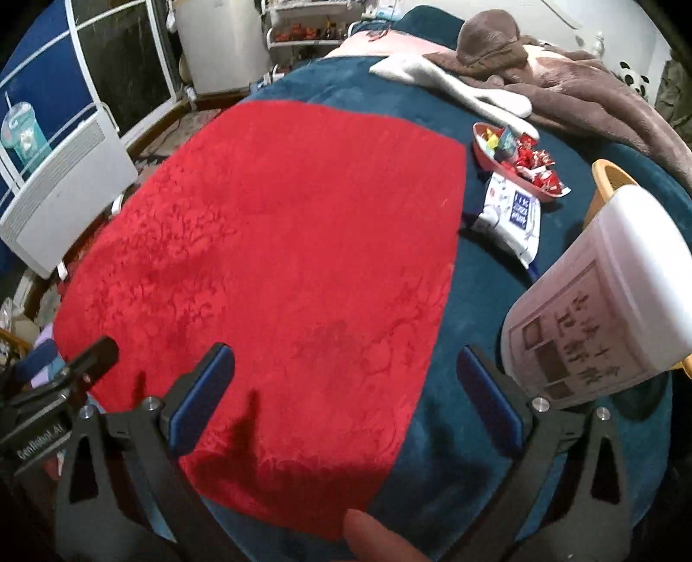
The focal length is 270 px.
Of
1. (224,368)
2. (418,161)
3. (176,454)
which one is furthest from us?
(418,161)

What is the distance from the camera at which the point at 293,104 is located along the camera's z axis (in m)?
0.34

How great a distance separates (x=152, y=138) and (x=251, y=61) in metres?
0.82

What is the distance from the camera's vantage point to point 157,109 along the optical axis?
1242 millimetres

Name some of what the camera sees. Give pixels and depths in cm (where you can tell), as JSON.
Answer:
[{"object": "red snack dish", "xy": [515, 164], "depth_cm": 27.2}, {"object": "white lid", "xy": [652, 248]}, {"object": "red cloth", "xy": [277, 260], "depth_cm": 19.8}, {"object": "white packet", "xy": [515, 216], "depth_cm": 21.2}, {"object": "orange basket", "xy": [606, 177]}, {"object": "brown blanket", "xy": [575, 87]}]

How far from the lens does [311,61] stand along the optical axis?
44.23 inches

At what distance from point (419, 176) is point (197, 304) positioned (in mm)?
244

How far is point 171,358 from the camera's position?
0.499 feet

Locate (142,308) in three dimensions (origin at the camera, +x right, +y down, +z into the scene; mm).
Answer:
(-160, 26, 168)

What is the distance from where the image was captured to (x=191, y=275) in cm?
18.6

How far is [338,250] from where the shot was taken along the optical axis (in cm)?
20.6

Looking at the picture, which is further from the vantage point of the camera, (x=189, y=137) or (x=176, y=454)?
(x=189, y=137)

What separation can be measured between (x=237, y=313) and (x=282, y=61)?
188.9 cm

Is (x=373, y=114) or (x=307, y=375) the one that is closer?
(x=307, y=375)

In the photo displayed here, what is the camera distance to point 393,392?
154 millimetres

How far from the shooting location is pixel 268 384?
0.496ft

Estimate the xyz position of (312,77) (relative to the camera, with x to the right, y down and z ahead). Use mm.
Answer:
(-61, -416, 440)

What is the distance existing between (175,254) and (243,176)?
0.11 meters
